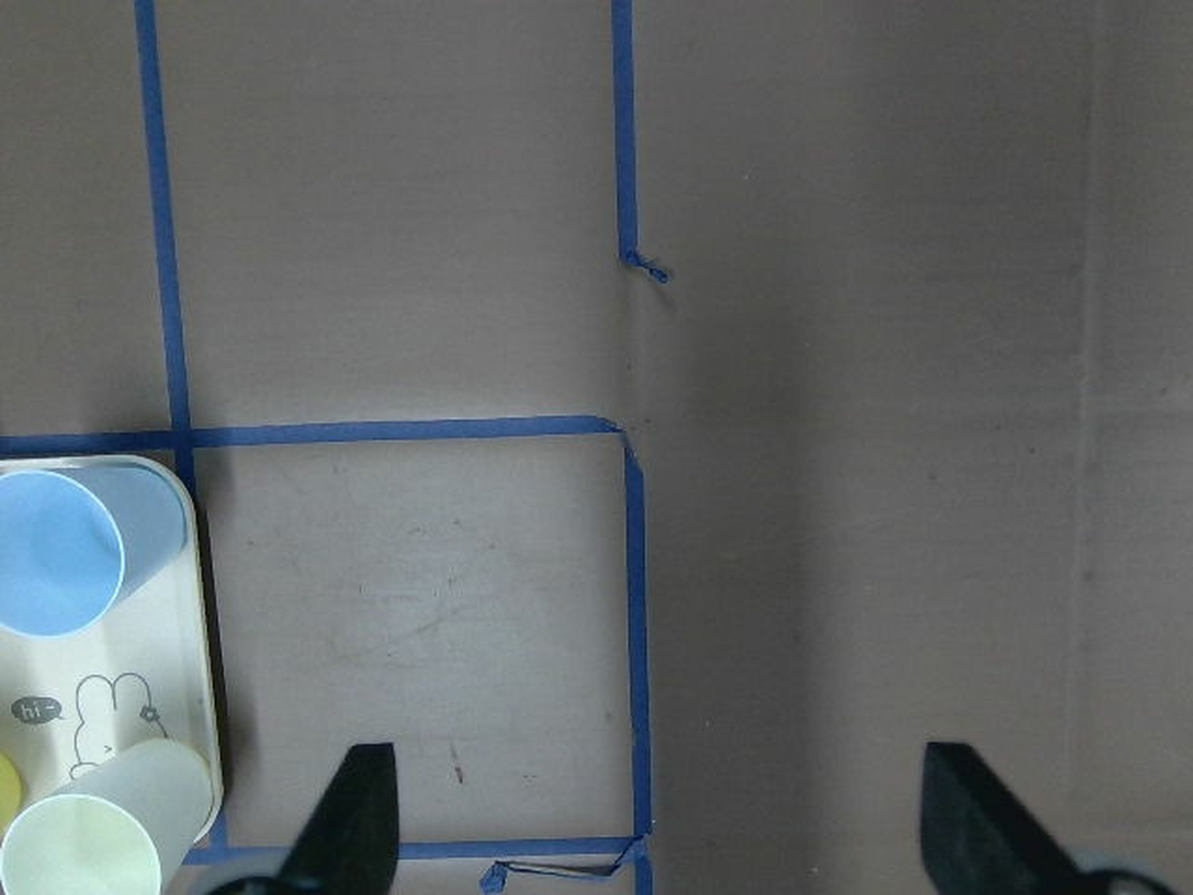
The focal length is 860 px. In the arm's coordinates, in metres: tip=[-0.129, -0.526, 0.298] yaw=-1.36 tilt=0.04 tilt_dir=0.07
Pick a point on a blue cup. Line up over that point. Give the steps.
Blue cup: pixel (56, 558)
Spot straight below the gripper: (626, 516)
Gap right in the picture ≈ -0.288 m
Gap up in the picture ≈ -0.011 m
Picture right, in the arm's axes = (cos(yaw), sin(yaw)) = (cos(-1.36), sin(-1.36)) = (0.209, -0.978)
Picture up, in the arm's axes = (-sin(yaw), cos(yaw)) = (0.978, 0.209)
Move = gap right · picture right + gap up · picture up = -0.288 · (0.209, -0.978) + (-0.011) · (0.978, 0.209) = (-0.071, 0.279) m
Target = tip + move = (-0.129, -0.526) + (-0.071, 0.279) = (-0.200, -0.247) m
Distance to move = √((-0.071)² + 0.279²) = 0.288 m
Lined up to begin with (within 0.02 m)? 0.288 ≥ 0.02, so no
